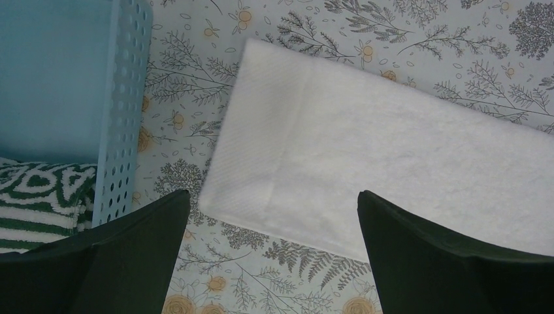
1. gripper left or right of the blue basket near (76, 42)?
right
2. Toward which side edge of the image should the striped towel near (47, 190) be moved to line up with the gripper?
right
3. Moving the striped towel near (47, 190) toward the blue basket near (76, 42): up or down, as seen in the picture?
up
